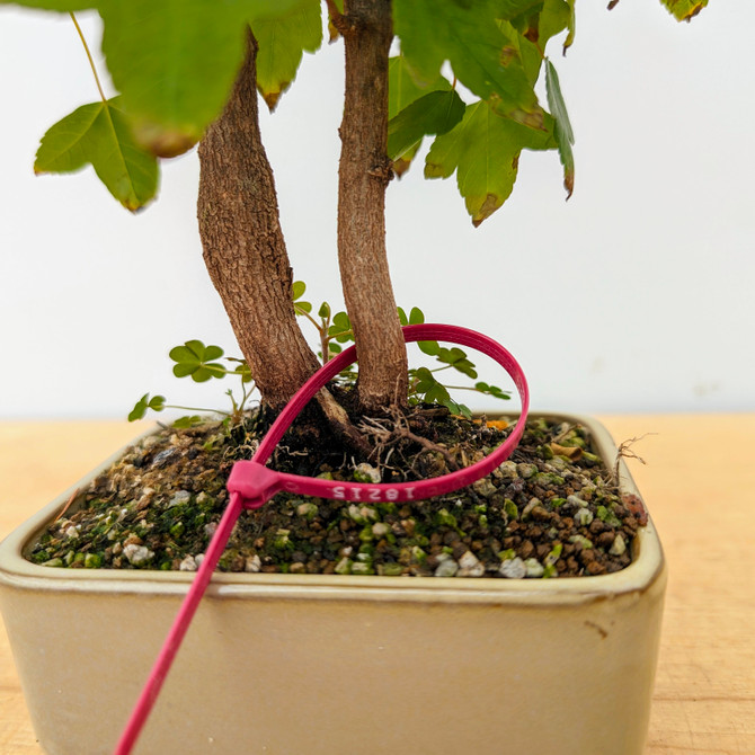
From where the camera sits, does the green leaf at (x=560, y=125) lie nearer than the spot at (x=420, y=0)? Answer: no
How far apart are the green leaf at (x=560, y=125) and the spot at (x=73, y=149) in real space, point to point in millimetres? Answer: 127 mm
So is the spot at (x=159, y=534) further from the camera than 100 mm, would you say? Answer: yes
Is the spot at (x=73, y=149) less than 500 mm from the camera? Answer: yes
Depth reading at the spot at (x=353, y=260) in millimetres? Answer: 308 mm
